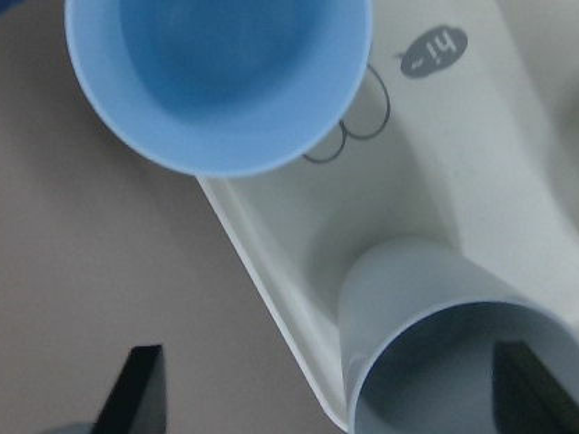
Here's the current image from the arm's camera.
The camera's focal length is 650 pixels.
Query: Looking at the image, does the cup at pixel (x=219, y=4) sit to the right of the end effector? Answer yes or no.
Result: no
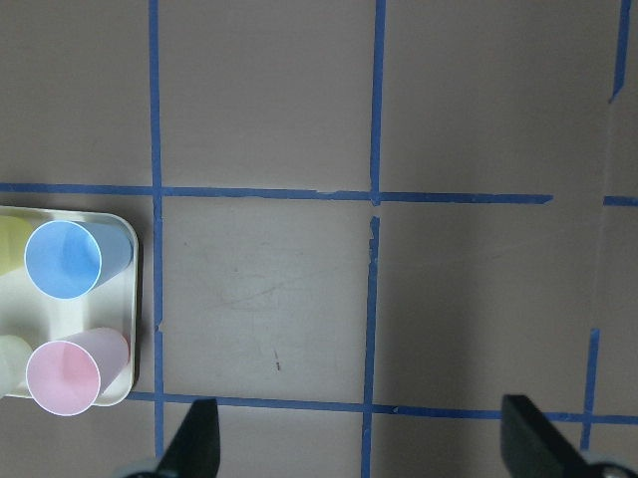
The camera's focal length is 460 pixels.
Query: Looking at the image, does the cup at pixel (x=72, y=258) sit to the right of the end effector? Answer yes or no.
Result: no
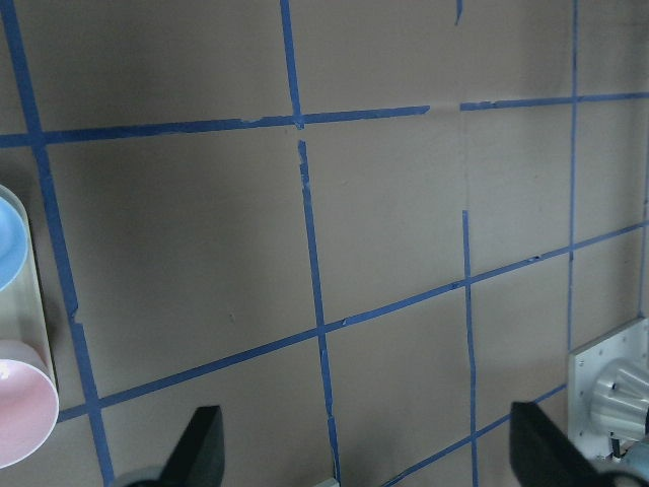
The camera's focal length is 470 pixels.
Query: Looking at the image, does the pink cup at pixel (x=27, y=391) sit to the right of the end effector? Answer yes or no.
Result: no
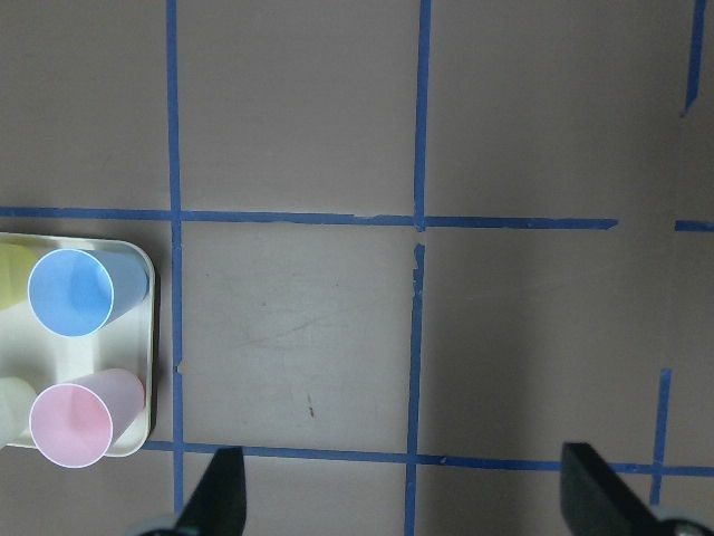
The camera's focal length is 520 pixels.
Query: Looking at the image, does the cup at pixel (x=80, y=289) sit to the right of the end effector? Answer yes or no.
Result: no
